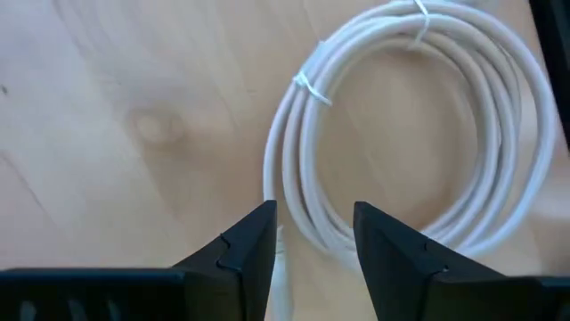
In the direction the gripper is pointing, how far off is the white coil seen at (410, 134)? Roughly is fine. roughly 6 centimeters
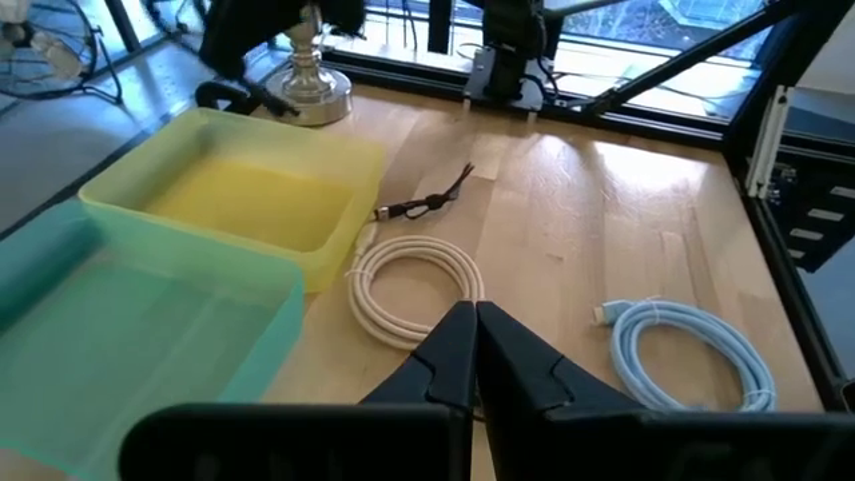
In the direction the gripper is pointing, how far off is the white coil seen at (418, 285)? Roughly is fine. roughly 31 centimeters
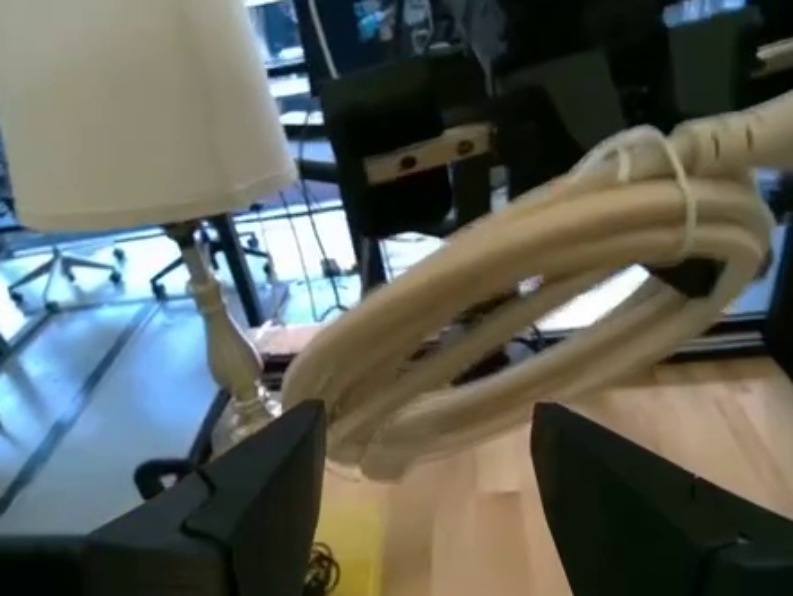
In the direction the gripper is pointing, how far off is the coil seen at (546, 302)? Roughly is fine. roughly 3 centimeters
